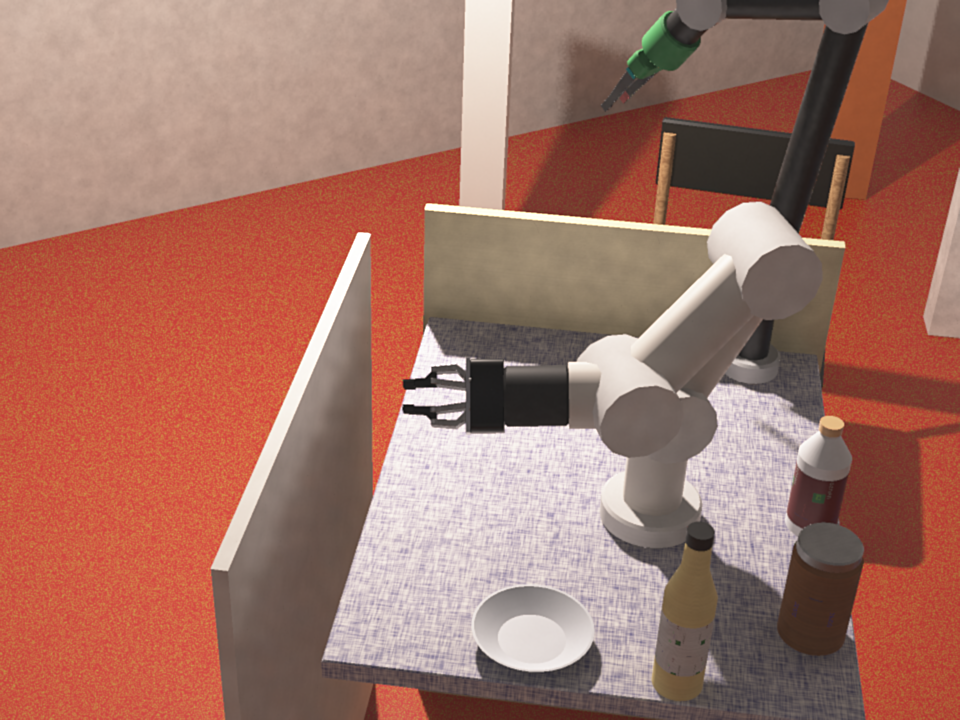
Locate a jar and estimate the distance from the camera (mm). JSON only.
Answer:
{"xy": [820, 589], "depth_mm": 1608}

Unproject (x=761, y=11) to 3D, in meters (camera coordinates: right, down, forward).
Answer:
(0.379, -0.469, 1.868)

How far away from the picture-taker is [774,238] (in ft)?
5.347

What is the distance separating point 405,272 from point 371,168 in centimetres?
73.2

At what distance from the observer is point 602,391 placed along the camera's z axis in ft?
5.305

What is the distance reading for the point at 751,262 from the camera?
5.327 ft

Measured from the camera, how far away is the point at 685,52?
196.1 cm

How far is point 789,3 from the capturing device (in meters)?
1.845

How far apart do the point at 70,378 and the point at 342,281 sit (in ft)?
5.813

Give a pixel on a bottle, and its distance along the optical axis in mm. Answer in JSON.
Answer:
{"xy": [819, 477], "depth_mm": 1795}

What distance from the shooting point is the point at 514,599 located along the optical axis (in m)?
1.712

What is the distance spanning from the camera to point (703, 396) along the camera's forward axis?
172.5 cm

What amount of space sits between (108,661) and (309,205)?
2059 mm

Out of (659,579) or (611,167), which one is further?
(611,167)

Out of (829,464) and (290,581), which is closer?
(829,464)

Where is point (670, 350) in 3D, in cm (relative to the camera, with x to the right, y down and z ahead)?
(22.4, -1.1, 163.2)

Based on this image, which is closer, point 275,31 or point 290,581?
point 290,581

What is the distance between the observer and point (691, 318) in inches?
64.55

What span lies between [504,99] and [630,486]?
71.77 inches
